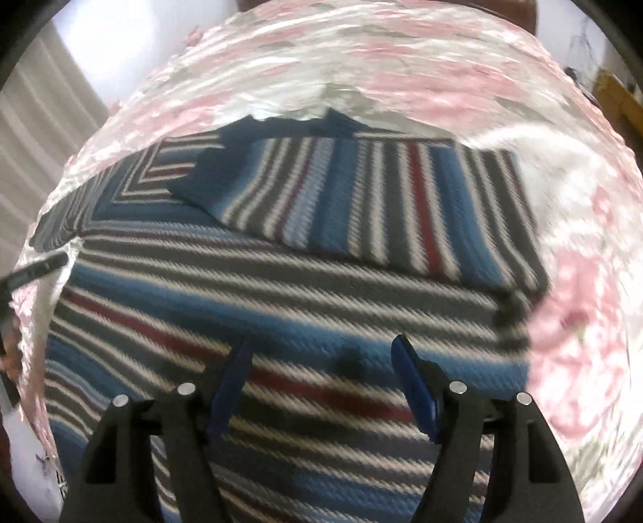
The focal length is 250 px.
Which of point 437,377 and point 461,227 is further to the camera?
point 461,227

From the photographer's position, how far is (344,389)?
0.143m

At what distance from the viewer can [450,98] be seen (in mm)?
272

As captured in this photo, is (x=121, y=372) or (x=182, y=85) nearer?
(x=121, y=372)

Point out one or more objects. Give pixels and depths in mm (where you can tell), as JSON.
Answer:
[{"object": "striped knit sweater", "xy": [281, 290], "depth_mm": 183}, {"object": "curtain", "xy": [36, 121]}]

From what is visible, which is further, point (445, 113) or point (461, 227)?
point (445, 113)

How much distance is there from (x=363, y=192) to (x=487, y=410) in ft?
0.633

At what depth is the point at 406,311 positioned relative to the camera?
16.2 cm

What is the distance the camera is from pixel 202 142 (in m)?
0.283

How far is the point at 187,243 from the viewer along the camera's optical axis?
0.214 meters

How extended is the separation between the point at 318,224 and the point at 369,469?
185 mm

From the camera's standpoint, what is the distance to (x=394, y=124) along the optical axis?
0.261 metres

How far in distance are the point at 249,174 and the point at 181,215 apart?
0.086m

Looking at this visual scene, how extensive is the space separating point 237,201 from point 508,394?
0.278 meters

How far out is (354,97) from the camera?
297 mm

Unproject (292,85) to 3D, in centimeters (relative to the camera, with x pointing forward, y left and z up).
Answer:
(32.9, 4.6, 32.0)

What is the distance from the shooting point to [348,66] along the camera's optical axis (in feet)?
1.131

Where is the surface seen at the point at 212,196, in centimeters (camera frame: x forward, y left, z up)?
(23.1, 11.1, 8.1)
